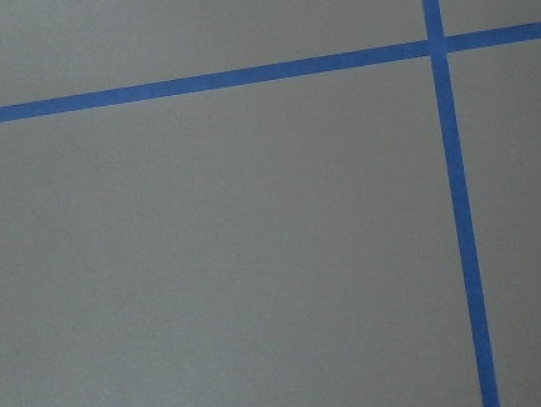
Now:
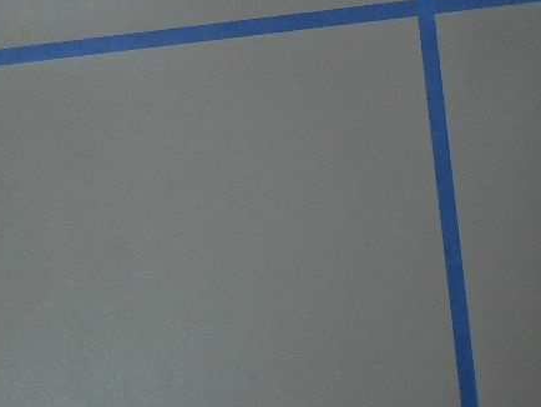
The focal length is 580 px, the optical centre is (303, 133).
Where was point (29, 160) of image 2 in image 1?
[68, 203]
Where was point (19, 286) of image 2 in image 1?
[62, 322]
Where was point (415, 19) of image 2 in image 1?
[428, 58]
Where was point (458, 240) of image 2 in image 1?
[477, 271]
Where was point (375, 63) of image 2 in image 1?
[391, 101]
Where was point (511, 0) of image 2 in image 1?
[521, 36]
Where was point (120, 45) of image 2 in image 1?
[149, 93]
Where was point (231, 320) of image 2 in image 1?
[260, 352]
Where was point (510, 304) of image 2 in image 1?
[532, 333]
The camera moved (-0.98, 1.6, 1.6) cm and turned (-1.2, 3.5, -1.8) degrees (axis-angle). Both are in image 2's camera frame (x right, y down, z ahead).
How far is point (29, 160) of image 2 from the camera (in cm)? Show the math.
Same point in image 1: (68, 203)
Lens distortion: small
Corrected for the turn = (68, 203) rotated by (1.2, -3.5, 1.8) degrees = (24, 184)
Parallax in y = 184 - 160 = 24 px
Pixels from centre = 184 - 133 = 51 px
Depth = (focal length * move down - pixels from centre * move ahead) / parallax = (580 * 1.6 - 51 * 1.6) / 24 = (928 - 81.6) / 24 = 846.4 / 24 = 35.3 cm
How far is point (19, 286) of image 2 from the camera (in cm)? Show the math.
Same point in image 1: (62, 322)
Lens distortion: small
Corrected for the turn = (62, 322) rotated by (1.2, -3.5, 1.8) degrees = (15, 305)
Parallax in y = 305 - 286 = 19 px
Pixels from centre = 305 - 133 = 172 px
Depth = (focal length * move down - pixels from centre * move ahead) / parallax = (580 * 1.6 - 172 * 1.6) / 19 = (928 - 275.2) / 19 = 652.8 / 19 = 34.4 cm
